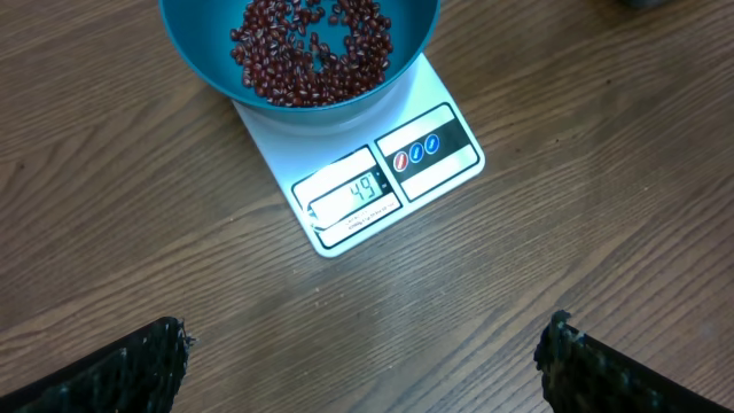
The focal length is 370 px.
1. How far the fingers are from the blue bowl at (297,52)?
roughly 0.239 metres
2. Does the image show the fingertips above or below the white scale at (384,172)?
below
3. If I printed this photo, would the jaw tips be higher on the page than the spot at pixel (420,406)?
yes
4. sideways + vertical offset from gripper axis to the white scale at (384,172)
0.013 metres right and 0.031 metres down
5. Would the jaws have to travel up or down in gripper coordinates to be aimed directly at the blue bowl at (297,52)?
up
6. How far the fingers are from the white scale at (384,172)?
roughly 0.204 metres
